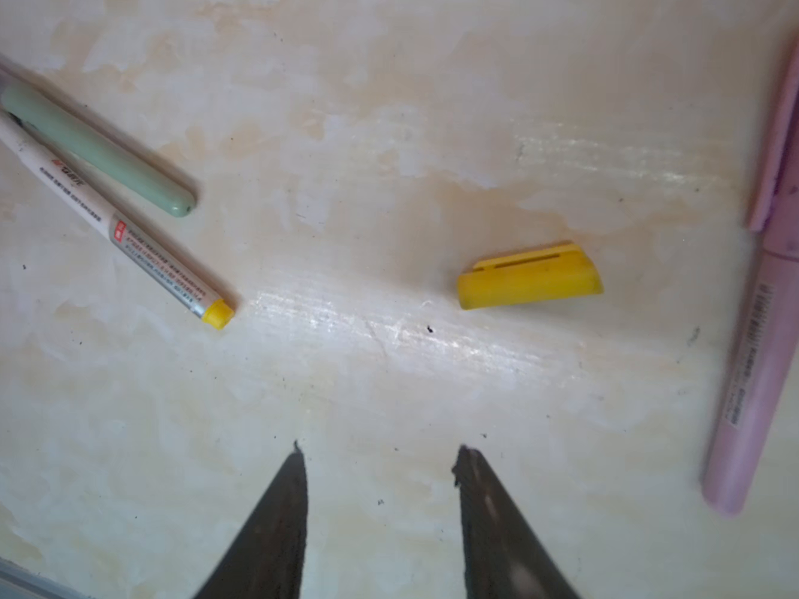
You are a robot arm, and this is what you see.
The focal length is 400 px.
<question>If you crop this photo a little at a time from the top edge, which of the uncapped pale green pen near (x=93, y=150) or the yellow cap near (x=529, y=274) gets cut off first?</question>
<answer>The uncapped pale green pen</answer>
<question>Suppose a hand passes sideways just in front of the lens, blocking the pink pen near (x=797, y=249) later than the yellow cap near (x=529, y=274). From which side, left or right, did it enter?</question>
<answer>Left</answer>
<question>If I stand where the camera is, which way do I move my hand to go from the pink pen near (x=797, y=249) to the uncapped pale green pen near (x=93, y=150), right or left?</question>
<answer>Left</answer>
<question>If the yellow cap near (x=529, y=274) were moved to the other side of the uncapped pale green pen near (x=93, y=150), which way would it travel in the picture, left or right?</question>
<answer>Left</answer>
